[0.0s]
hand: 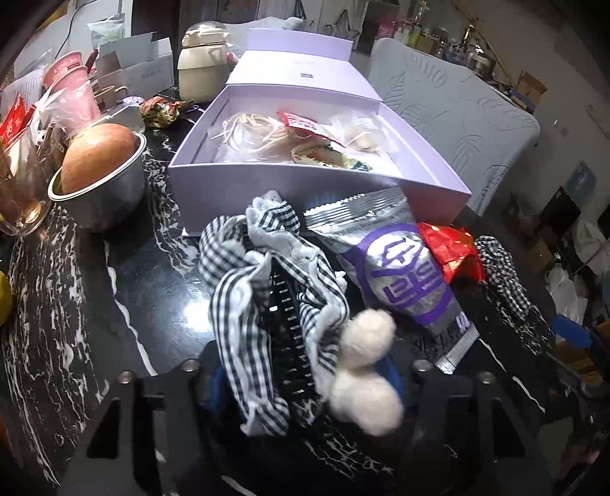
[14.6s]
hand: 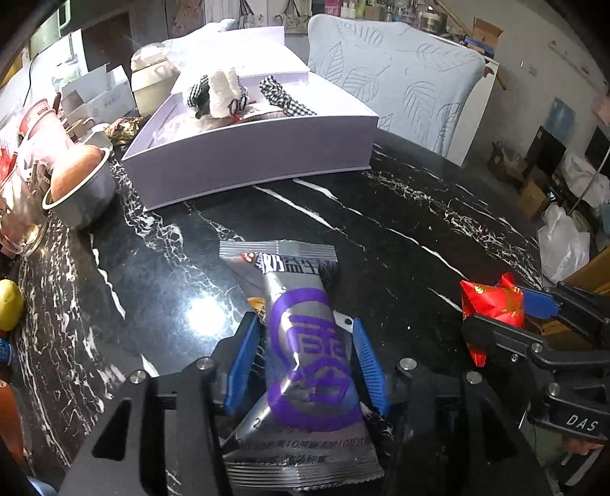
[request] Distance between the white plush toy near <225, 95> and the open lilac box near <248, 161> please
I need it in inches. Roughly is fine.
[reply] ~4 inches.
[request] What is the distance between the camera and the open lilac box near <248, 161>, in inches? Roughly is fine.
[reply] ~7 inches.
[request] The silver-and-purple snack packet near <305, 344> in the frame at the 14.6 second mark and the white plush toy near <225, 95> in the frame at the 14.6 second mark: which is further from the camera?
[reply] The white plush toy.
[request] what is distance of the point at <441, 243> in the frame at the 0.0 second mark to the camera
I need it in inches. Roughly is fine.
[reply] ~6 inches.
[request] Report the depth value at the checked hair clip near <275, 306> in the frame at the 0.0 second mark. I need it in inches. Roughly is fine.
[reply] ~4 inches.
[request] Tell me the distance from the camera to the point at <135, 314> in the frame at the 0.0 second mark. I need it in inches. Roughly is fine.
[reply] ~5 inches.
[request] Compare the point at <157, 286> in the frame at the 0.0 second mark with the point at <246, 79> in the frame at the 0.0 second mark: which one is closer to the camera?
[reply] The point at <157, 286> in the frame at the 0.0 second mark.
